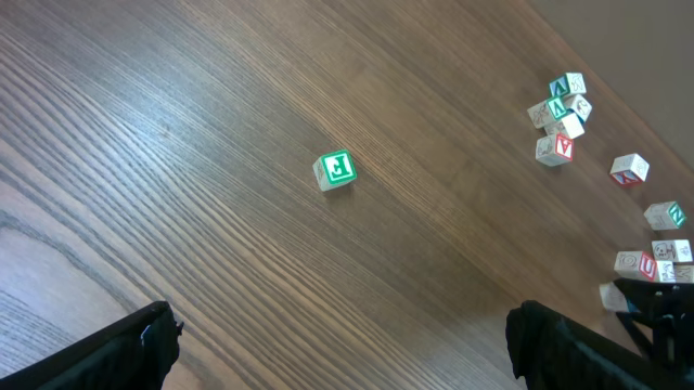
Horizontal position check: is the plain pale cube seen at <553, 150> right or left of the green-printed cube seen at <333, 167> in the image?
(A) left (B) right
(B)

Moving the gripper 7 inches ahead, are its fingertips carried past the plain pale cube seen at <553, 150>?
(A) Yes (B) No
(B)

